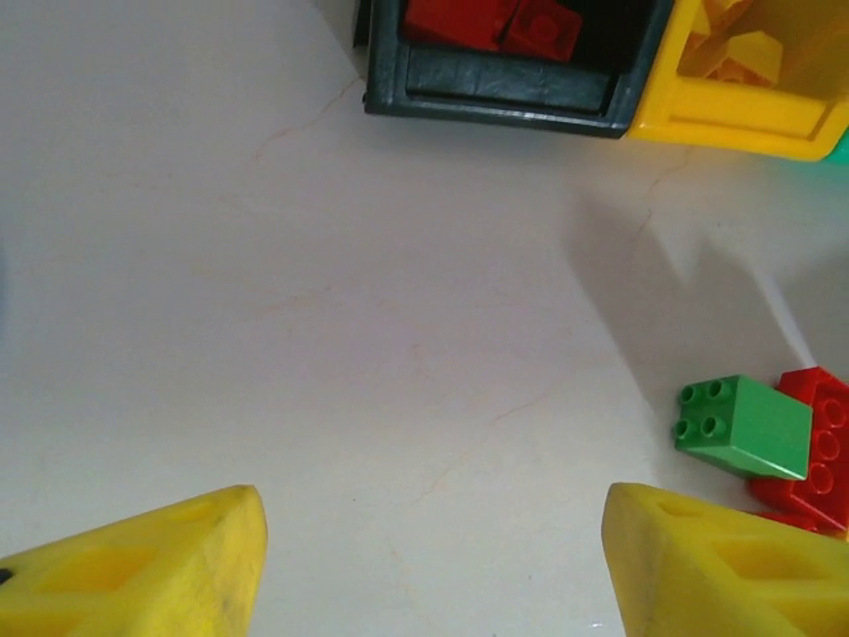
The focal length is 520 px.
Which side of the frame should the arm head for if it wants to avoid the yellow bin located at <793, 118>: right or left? left
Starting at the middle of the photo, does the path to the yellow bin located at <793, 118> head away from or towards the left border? away from
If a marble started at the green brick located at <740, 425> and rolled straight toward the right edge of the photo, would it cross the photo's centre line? no
